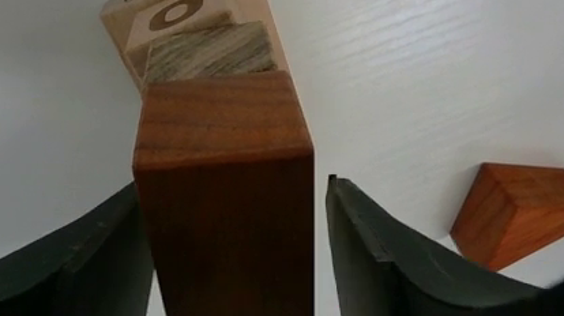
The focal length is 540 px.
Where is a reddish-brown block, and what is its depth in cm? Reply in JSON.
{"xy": [519, 209], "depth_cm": 20.3}
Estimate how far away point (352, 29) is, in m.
0.187
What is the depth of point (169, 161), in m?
0.084
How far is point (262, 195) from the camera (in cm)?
8.8
